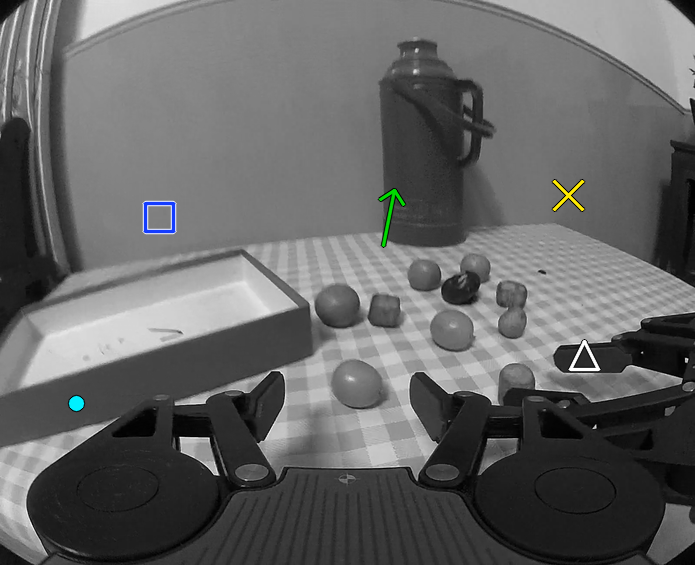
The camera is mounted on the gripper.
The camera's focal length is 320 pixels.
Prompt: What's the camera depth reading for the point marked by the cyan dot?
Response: ~16.7 cm

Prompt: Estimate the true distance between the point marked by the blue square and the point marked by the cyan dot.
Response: ~50.7 cm

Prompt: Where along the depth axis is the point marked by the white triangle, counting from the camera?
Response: ~16.0 cm

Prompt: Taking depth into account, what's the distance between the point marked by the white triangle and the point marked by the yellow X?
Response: ~74.1 cm

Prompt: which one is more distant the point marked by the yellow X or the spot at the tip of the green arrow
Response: the point marked by the yellow X

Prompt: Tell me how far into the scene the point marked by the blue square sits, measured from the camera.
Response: ~57.3 cm

